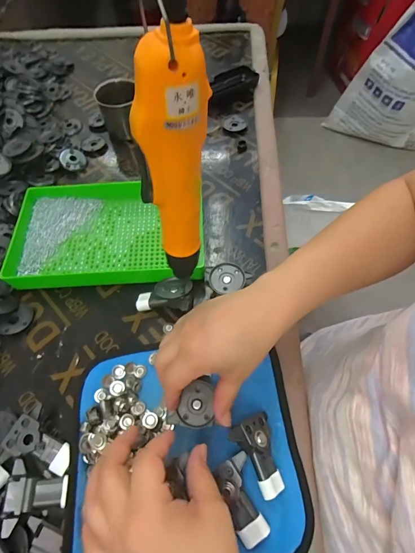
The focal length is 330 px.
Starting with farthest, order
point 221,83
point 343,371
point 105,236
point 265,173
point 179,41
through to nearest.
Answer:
point 221,83 → point 265,173 → point 105,236 → point 343,371 → point 179,41

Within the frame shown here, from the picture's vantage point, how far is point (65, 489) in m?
0.302

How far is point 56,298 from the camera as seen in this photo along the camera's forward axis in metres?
0.415

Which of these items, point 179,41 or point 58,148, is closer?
point 179,41

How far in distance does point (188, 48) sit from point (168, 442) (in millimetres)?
252

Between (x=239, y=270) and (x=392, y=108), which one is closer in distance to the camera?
(x=239, y=270)

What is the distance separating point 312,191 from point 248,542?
1932 mm

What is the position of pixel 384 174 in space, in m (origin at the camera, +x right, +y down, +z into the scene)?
(1.006, -0.579, 1.875)

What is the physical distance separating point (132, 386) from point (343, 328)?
0.958ft

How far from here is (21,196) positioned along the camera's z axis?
0.464 meters

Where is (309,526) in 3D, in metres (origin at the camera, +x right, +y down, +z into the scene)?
(0.087, 0.215, 0.282)

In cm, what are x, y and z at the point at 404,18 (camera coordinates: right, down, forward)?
(88.1, -116.0, 147.7)

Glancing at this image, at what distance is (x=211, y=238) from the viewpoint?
1.476 ft

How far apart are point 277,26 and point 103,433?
57.86 inches

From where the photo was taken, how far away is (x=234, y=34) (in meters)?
0.733

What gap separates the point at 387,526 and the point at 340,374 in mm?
121

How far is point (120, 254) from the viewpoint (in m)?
0.425

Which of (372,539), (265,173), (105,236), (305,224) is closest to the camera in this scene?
(372,539)

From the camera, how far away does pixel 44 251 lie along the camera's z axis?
0.432 metres

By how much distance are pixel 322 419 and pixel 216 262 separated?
0.221 metres

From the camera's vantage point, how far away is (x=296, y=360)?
354 millimetres

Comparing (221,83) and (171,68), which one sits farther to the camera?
(221,83)

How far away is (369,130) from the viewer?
1.779 metres
